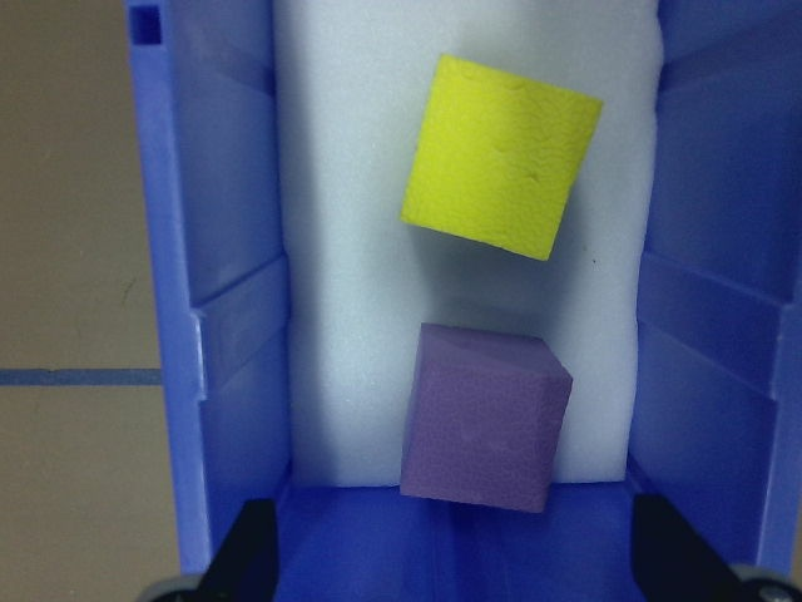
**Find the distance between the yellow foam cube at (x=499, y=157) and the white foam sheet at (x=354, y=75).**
9.3 cm

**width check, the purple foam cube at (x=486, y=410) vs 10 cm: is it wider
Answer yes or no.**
no

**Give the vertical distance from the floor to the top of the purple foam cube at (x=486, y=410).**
9.1 cm

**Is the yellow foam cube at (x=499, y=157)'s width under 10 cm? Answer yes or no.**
yes

